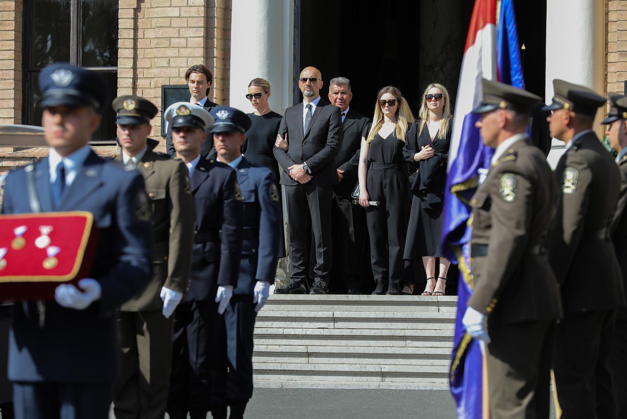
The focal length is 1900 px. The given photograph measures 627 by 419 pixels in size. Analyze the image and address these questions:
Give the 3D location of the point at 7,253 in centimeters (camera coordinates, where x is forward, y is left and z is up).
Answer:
(620, 100, -14)

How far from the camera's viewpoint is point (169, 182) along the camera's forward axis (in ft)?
34.9

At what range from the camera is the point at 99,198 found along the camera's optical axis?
6.52 meters

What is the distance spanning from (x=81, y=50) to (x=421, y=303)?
9.20 m

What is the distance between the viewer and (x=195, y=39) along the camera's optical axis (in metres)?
22.9

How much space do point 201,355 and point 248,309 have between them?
0.87m

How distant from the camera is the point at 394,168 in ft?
60.9

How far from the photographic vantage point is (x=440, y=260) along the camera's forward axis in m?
18.0

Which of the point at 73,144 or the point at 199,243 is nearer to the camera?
the point at 73,144

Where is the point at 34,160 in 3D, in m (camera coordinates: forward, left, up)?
(23.73, 3.50, 0.62)

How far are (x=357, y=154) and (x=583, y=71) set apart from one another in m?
2.83

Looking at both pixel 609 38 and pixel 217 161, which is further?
pixel 609 38

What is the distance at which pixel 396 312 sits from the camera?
16.9m

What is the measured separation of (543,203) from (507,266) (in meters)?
0.35

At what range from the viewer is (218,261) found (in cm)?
1148

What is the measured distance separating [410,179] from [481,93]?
7.60 m

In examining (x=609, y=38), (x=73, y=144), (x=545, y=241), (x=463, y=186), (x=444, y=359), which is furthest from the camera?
(x=609, y=38)

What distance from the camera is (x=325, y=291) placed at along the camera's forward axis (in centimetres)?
1819

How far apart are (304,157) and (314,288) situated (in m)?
1.28

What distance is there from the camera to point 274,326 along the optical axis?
16.9m

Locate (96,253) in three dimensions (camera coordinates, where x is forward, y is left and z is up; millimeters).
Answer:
(6516, 746, -151)

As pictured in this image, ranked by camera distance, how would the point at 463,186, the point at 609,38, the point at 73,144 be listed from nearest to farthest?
the point at 73,144 < the point at 463,186 < the point at 609,38
